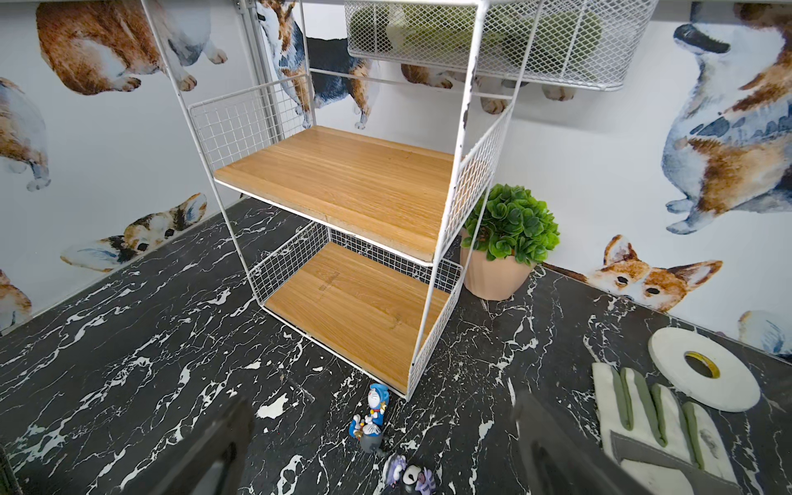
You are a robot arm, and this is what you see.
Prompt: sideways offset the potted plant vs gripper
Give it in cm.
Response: 18.7 cm right.

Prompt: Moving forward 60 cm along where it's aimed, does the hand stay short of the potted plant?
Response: No.

